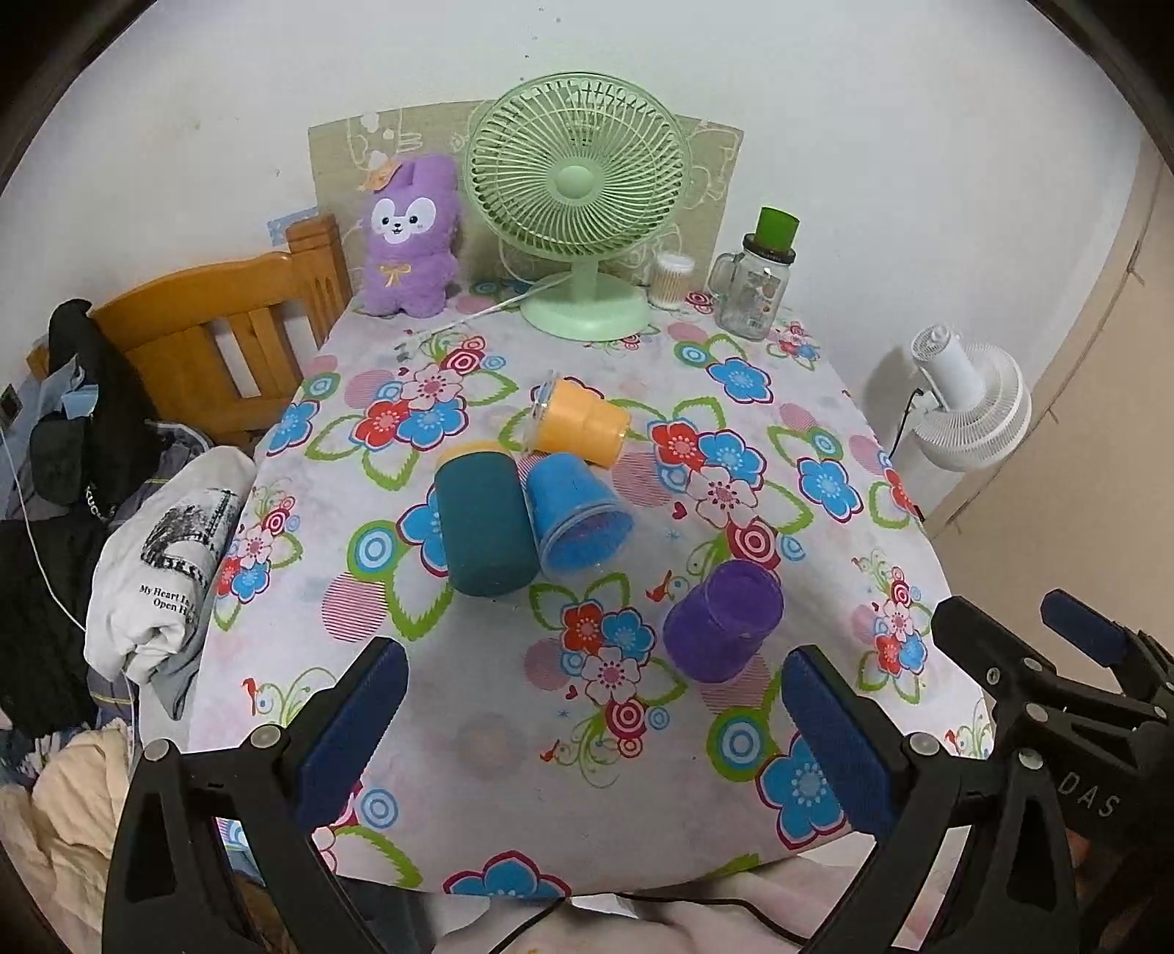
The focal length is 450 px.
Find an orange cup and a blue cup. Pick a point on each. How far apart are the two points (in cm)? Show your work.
Orange cup: at (572, 419), depth: about 36.6 cm
Blue cup: at (580, 518), depth: about 28.9 cm
Offset in the image plane: about 8.1 cm
Depth offset = 36.6 - 28.9 = 7.7 cm
Distance = sqrt(offset in the image plane^2 + depth offset^2) = sqrt(8.1^2 + 7.7^2) = 11.2 cm
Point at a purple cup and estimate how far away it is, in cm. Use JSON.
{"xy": [727, 614], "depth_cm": 25.2}
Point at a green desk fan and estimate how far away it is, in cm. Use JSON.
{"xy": [577, 164], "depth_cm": 31.8}
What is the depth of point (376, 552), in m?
0.338
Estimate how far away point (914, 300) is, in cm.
65.5
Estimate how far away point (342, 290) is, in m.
0.541
